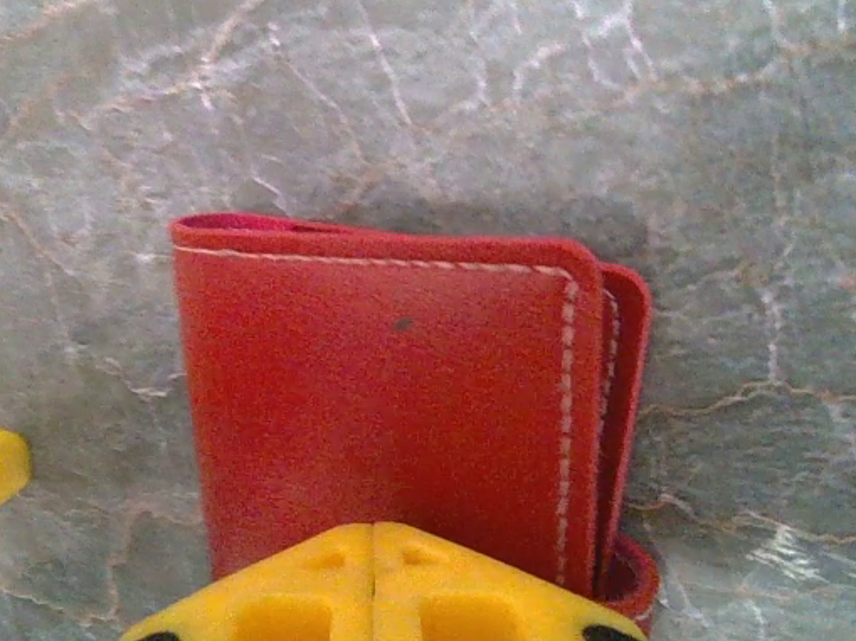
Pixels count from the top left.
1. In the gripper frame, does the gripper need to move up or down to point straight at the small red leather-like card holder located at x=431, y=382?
You'd move up.
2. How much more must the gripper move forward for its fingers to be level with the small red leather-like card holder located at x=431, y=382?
About 0.006 metres, forward only.
